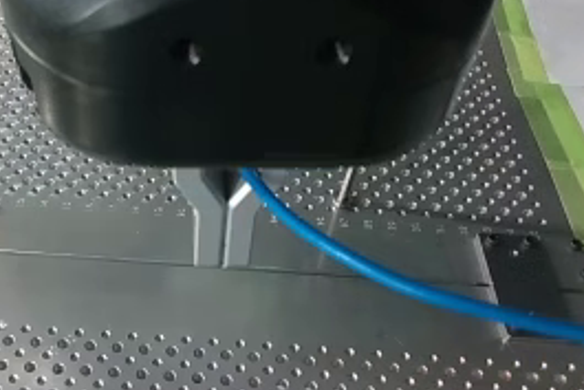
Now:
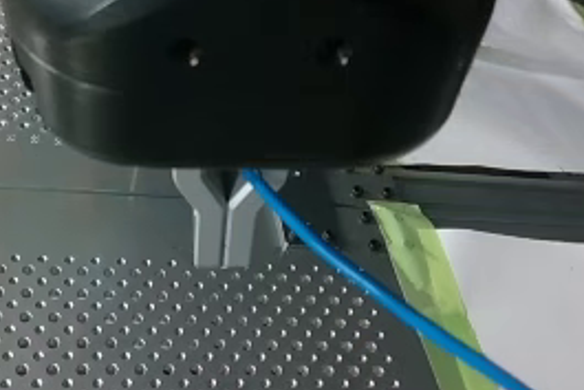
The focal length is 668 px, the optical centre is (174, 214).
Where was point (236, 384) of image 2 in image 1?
out of view
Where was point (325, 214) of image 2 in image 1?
[550, 301]
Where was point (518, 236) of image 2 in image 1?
out of view
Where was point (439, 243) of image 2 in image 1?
out of view
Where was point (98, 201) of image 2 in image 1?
[294, 282]
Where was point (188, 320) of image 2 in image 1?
out of view
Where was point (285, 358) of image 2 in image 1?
out of view
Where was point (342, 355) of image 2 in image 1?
out of view
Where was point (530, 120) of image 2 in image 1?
out of view
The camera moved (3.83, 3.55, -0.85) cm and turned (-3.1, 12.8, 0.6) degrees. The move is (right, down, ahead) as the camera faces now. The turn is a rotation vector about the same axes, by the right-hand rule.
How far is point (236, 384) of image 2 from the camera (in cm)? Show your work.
Match in image 1: out of view, so can't triangulate
Depth by eye ≈ 47.5 cm
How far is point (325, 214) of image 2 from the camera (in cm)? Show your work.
Match in image 1: (550, 301)
Lens distortion: small
With the camera's turn undone = (550, 301) rotated by (3.1, -12.8, -0.6) degrees = (372, 255)
Disparity in x = 372 - 325 = 47 px
Pixels from centre = 372 - 174 = 198 px
Depth = (focal length · move right - pixels from centre · move ahead) / disparity = (668 · 3.83 - 198 · (-0.85)) / 47 = (2558.44 - (-168.3)) / 47 = 2726.74 / 47 = 58.0 cm
